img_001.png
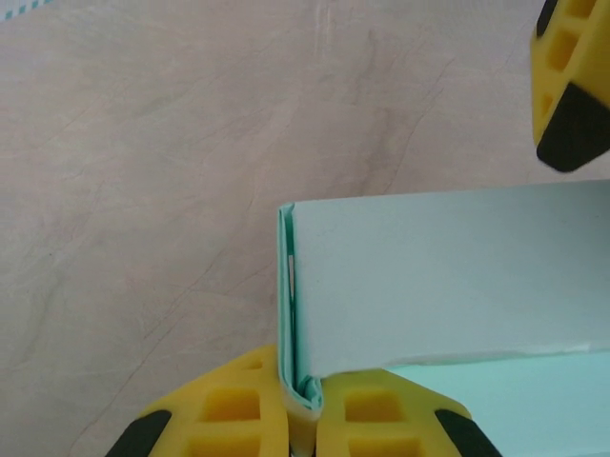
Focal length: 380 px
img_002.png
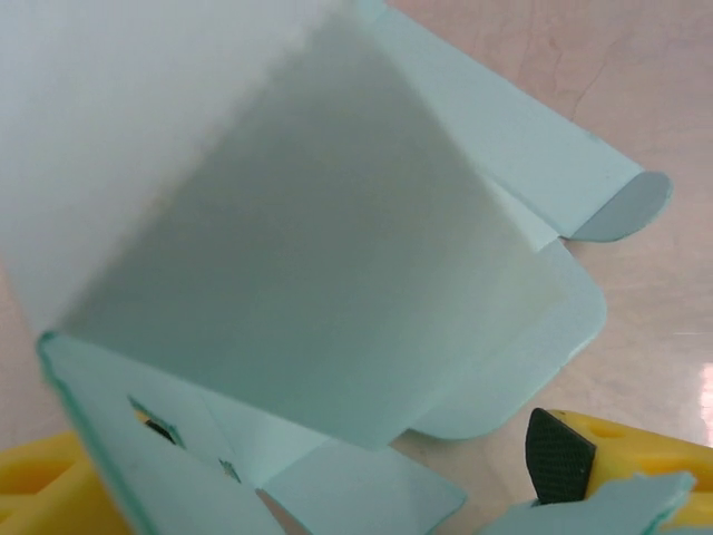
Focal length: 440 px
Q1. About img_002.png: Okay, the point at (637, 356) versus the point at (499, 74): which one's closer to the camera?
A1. The point at (637, 356) is closer.

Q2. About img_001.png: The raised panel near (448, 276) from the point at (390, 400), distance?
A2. Estimated: 1.0 inches.

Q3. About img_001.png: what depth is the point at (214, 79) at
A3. 10.5 inches, roughly.

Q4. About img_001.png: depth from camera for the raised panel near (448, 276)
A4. It's roughly 2.7 inches from the lens.

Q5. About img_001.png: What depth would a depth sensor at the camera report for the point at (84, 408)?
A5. 5.9 inches from the camera.

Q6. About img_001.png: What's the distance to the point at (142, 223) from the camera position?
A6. Roughly 7.9 inches from the viewpoint.

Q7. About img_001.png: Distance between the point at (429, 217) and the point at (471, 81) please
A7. Around 9.3 inches, point to point.

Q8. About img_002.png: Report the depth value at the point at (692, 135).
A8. I'd estimate 7.1 inches.

